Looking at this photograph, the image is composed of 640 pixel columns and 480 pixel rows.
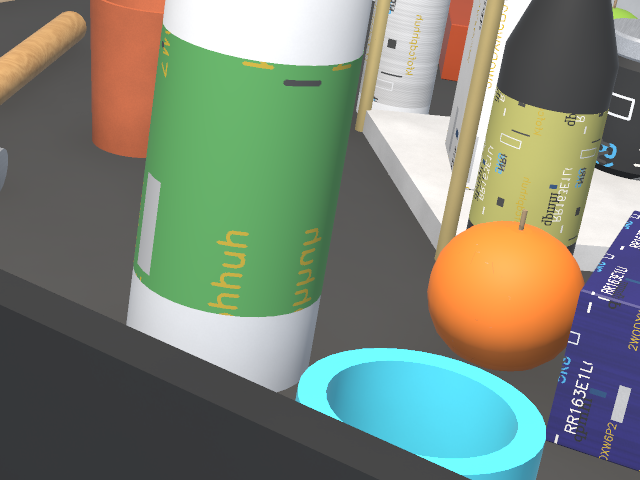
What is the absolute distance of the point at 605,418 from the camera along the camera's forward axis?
2.132ft

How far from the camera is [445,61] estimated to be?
1208mm

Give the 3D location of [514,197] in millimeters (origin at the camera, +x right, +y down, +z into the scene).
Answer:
(102, -22, 768)

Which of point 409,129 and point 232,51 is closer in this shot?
point 232,51

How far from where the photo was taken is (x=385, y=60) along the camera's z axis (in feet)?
3.465

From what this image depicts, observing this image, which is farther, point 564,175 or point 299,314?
point 564,175

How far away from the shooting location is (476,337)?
0.693m

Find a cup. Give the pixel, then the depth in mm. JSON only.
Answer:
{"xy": [124, 72], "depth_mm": 896}

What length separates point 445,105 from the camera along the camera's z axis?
114.4 cm

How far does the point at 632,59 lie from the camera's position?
96.4 cm

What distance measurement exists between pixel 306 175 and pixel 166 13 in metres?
0.091

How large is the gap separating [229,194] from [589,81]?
0.223 metres

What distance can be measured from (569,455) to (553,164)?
170 millimetres

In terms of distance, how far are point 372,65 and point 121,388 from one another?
61.0cm

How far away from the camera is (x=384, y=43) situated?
1053 mm

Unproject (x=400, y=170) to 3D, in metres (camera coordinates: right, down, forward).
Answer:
(0.052, -0.045, 0.945)

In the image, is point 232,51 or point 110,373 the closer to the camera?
point 110,373

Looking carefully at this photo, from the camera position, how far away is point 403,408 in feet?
2.021
